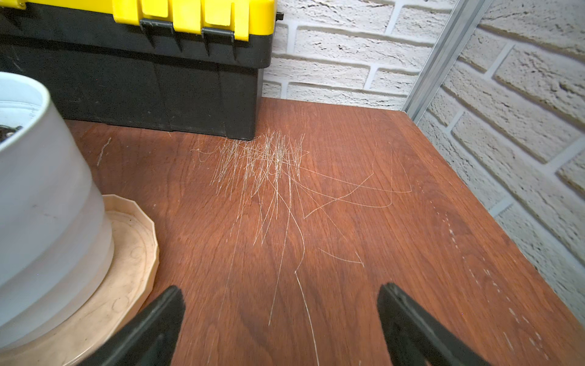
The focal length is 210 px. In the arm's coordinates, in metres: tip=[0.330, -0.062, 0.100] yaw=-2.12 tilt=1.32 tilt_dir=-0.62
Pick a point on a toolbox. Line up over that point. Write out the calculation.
Toolbox: at (142, 78)
Where the gripper would land: (252, 347)
Error right in the picture ≈ -0.178 m
Error up in the picture ≈ 0.238 m
Picture right, in the arm's axes = (cos(yaw), sin(yaw)) = (cos(-2.12), sin(-2.12)) = (-0.522, -0.853)
Picture up, in the arm's axes = (-sin(yaw), cos(yaw)) = (0.853, -0.522)
Move = error right × picture right + error up × picture up = -0.178 × (-0.522, -0.853) + 0.238 × (0.853, -0.522) = (0.296, 0.028) m
Goal = tip + move = (0.330, -0.062) + (0.296, 0.028) = (0.626, -0.034) m
Length of the move = √(0.296² + 0.028²) = 0.297 m
Lined up to begin with (within 0.02 m)? 0.297 ≥ 0.02, so no
